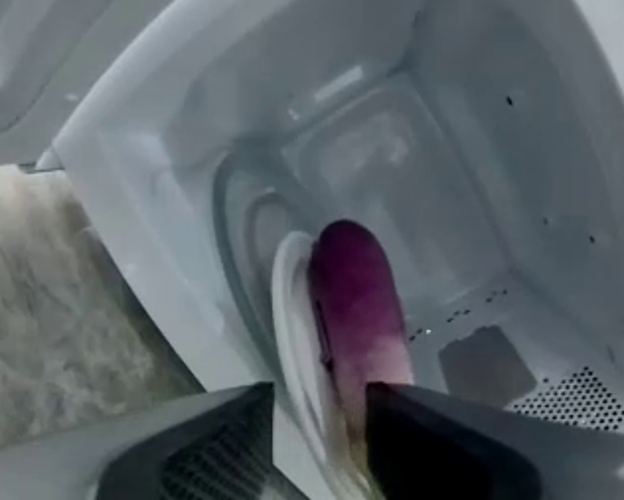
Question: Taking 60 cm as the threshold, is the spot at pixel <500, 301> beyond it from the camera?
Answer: No.

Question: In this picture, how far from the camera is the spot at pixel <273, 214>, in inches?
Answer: Roughly 8.8 in from the viewpoint.

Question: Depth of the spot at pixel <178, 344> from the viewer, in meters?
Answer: Estimated at 0.117 m.

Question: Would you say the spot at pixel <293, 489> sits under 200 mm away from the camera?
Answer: Yes.

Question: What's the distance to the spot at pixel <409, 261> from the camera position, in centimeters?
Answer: That's 35.5 cm.

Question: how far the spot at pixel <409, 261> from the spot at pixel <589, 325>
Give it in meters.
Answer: I'd say 0.208 m.

